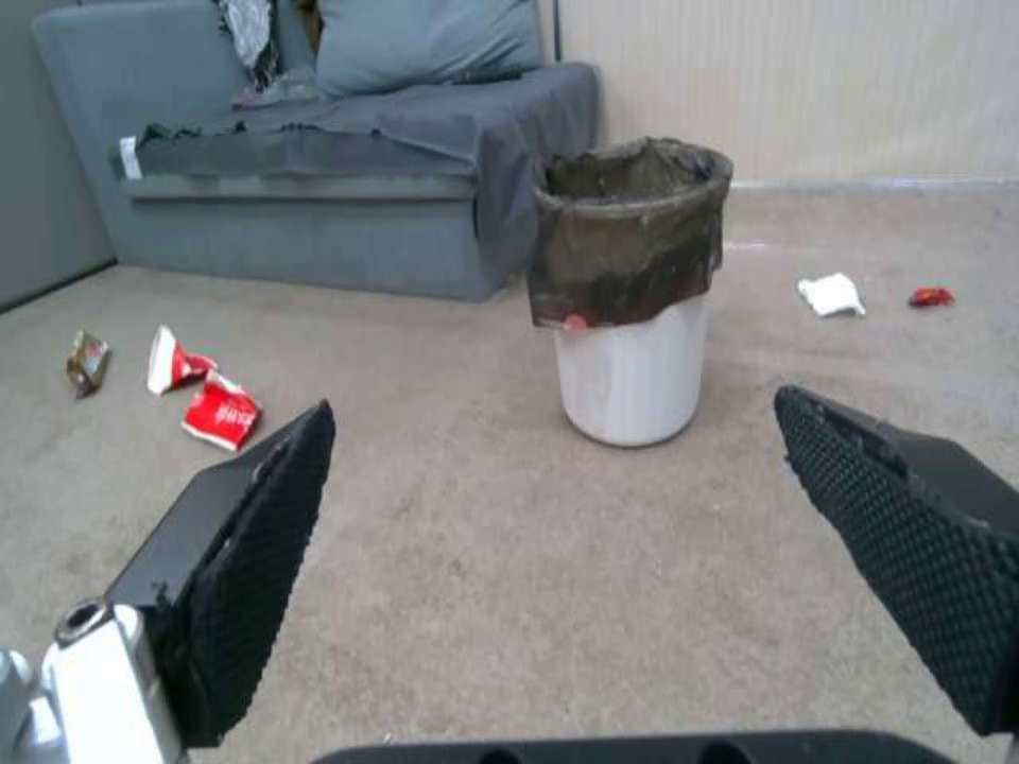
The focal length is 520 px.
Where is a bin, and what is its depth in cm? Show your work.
Pixel: (633, 366)
Opposite edges: (529, 278), (708, 299)
Apparent size = sqrt((708 - 529)^2 + (299 - 278)^2) = 180 px
Real size: about 22.1 cm
Depth = focal length * real size / apparent size = 520 * 22.1 / 180 = 63.8 cm
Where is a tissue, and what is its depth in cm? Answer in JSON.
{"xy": [831, 295], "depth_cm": 93.0}
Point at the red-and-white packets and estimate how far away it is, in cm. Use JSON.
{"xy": [220, 411], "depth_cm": 83.8}
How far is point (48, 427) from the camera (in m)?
0.918
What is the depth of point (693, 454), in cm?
67.6
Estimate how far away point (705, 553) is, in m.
0.559
